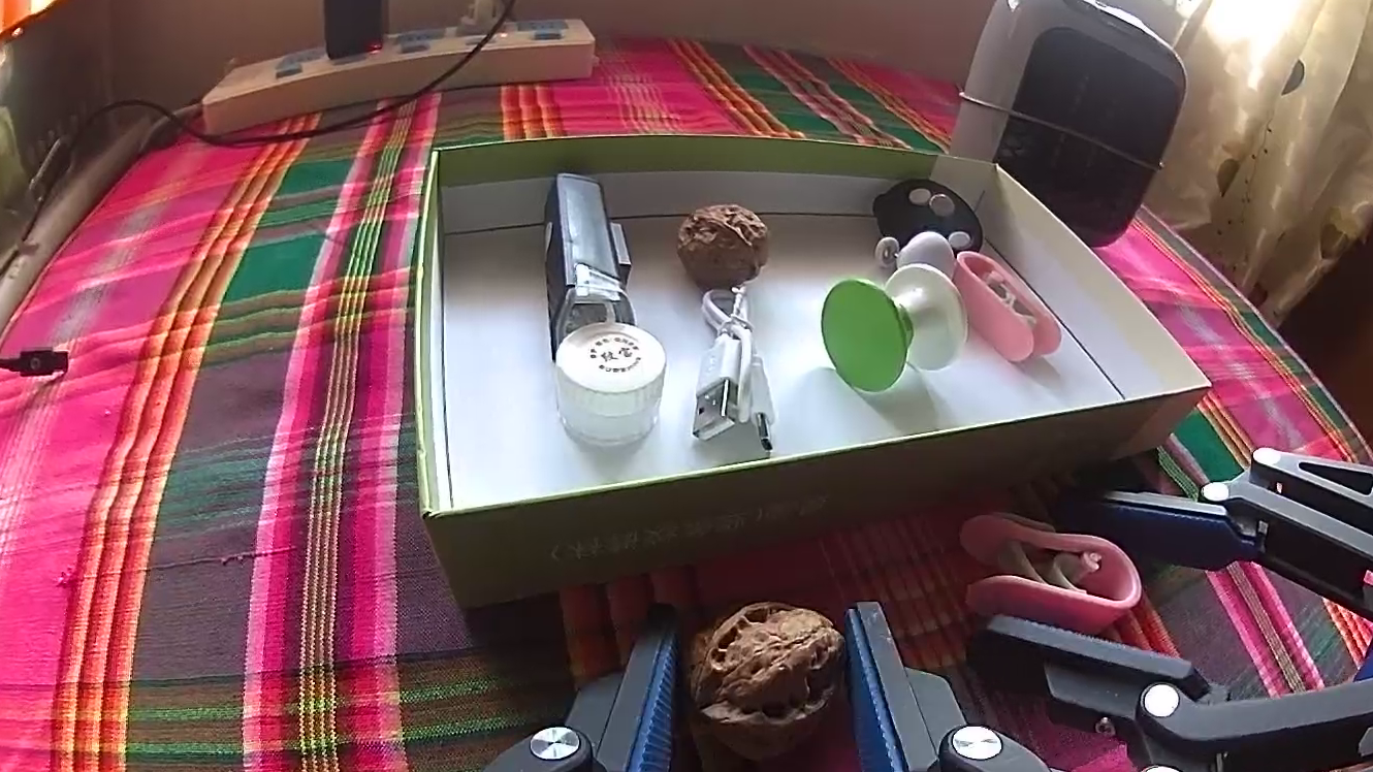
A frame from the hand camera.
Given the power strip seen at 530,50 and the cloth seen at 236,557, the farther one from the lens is the power strip.
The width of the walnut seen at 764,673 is 3 cm.
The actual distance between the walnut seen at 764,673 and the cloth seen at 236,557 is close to 13 cm.
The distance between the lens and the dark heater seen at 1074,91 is 24 cm.
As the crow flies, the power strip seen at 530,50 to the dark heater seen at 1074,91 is 30 cm.
